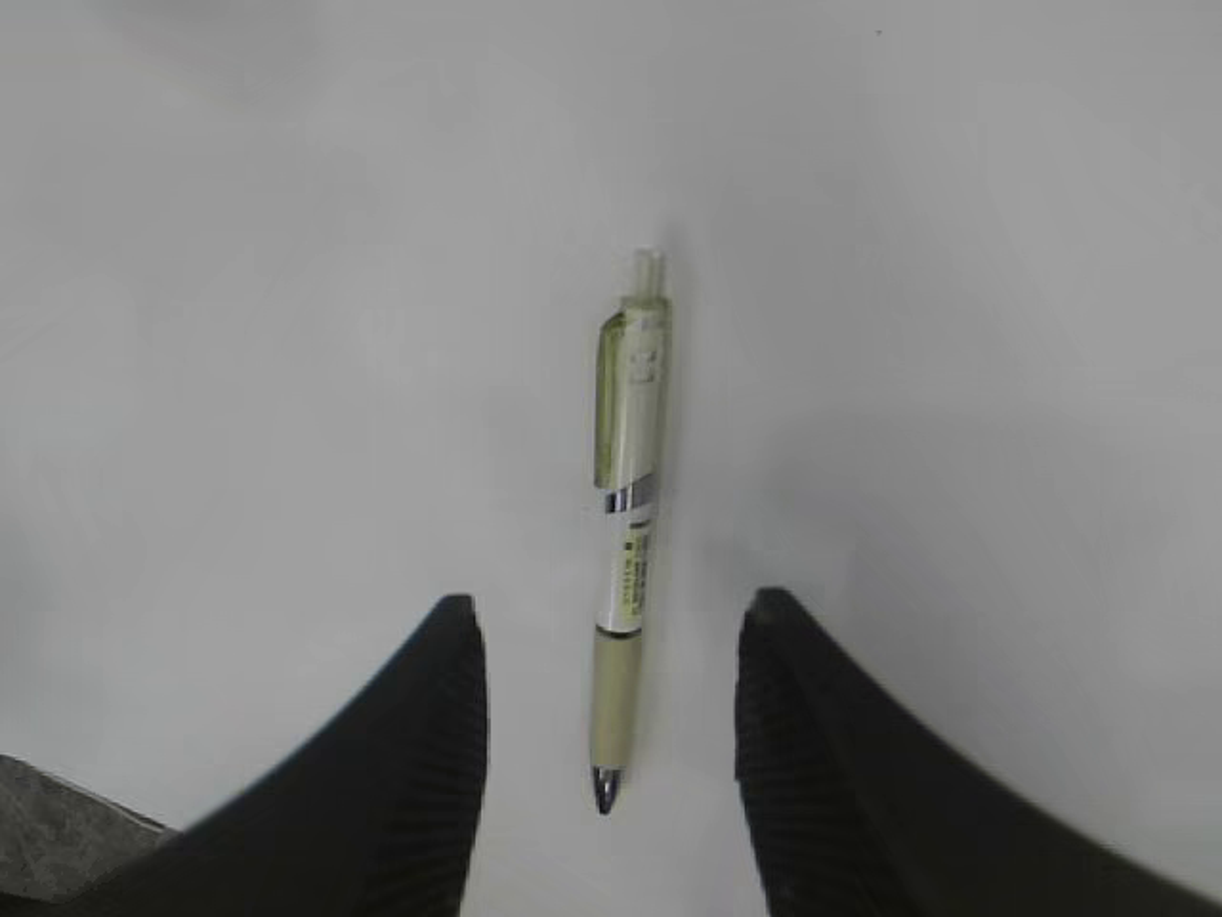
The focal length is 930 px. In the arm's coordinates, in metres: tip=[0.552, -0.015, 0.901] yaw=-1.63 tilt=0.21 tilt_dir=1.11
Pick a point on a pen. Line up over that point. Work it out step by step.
Pen: at (634, 342)
Where the gripper would land: (687, 376)
Gap right in the picture ≈ -0.011 m
Gap up in the picture ≈ 0.010 m
Picture right, in the arm's axes = (cos(yaw), sin(yaw)) = (cos(-1.63), sin(-1.63)) = (-0.059, -0.998)
Picture up, in the arm's axes = (-sin(yaw), cos(yaw)) = (0.998, -0.059)
Move = gap right × picture right + gap up × picture up = -0.011 × (-0.059, -0.998) + 0.010 × (0.998, -0.059) = (0.011, 0.010) m
Target = tip + move = (0.552, -0.015) + (0.011, 0.010) = (0.563, -0.005) m
Length of the move = √(0.011² + 0.010²) = 0.015 m
Lined up already (within 0.02 m)? 0.015 < 0.02, so yes
